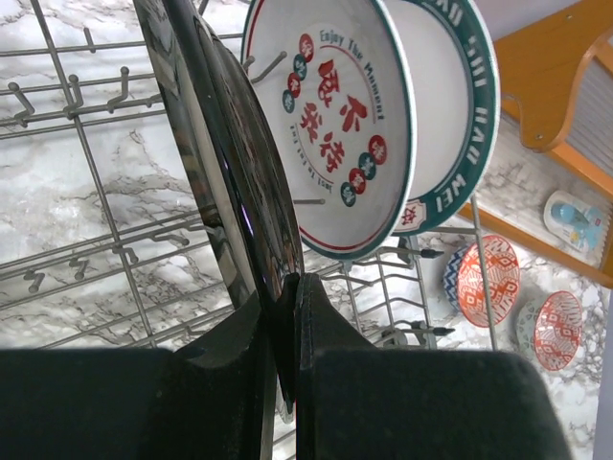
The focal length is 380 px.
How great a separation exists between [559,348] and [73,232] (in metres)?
0.672

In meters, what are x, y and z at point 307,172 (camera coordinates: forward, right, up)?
(0.309, -0.002, 0.051)

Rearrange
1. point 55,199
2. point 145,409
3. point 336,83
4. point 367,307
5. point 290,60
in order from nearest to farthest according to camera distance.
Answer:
point 145,409, point 336,83, point 290,60, point 55,199, point 367,307

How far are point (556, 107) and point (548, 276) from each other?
0.381 meters

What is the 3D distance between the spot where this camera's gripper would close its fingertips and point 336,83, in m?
0.157

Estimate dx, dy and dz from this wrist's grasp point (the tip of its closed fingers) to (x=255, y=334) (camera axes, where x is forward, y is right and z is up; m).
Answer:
(-0.063, -0.005, -0.004)

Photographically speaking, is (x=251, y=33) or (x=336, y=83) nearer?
(x=336, y=83)

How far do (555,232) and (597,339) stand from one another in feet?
0.863

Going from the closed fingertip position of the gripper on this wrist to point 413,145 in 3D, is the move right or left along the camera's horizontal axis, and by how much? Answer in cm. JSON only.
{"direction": "right", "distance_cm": 5.9}

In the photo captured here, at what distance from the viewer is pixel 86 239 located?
31.9 centimetres

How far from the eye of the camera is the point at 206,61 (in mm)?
92

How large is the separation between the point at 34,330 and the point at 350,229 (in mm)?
271

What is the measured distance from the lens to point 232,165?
0.094 meters

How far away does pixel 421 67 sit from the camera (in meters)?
0.252

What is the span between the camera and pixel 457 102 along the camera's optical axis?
0.238 metres

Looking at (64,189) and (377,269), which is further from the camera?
(377,269)

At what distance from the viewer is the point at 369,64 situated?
21.9cm

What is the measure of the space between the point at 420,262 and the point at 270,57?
12.59 inches

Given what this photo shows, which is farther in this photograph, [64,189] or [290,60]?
[64,189]

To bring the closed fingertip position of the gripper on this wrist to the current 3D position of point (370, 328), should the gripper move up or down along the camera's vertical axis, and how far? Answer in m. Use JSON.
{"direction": "down", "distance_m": 0.095}

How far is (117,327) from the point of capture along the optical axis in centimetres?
33.3

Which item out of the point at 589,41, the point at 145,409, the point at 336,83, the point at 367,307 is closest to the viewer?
the point at 145,409

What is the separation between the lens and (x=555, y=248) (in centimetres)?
58.3

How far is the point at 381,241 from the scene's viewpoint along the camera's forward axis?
0.231 metres

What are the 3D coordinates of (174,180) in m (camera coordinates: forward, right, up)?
(0.349, -0.126, 0.051)

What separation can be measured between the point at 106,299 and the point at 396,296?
32.6 centimetres

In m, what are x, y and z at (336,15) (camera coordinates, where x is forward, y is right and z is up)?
(0.223, 0.016, 0.131)
